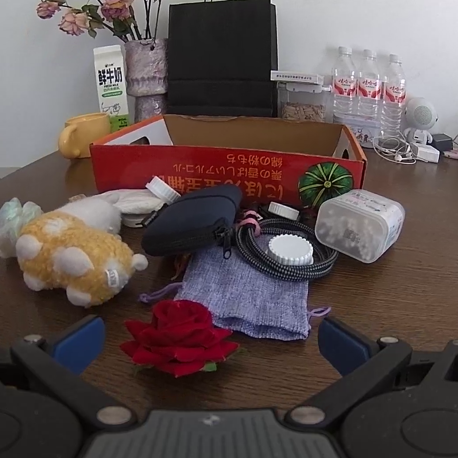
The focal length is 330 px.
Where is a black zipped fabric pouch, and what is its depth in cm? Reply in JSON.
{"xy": [192, 220], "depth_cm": 24.8}
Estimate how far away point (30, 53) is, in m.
0.903
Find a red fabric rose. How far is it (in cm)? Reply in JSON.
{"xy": [179, 338], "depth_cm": 16.6}
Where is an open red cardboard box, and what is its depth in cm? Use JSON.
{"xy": [230, 174], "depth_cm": 35.7}
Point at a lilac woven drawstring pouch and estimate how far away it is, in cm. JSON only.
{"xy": [247, 298], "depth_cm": 22.6}
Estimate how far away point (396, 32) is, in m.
0.596
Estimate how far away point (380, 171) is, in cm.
51.1
